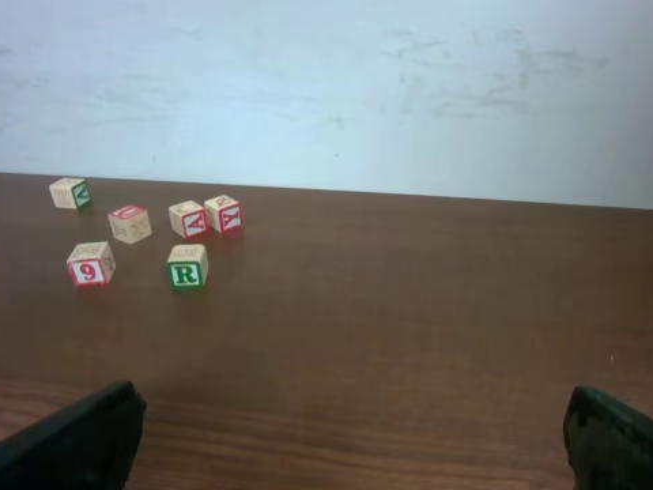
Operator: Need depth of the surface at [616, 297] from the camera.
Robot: ~16.1 inches.
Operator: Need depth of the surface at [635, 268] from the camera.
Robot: ~17.8 inches.
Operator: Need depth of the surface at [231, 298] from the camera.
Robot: ~16.3 inches.
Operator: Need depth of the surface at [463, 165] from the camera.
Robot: ~23.3 inches.
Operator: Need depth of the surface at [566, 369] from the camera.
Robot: ~13.0 inches.
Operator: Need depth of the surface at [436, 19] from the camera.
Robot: ~20.2 inches.
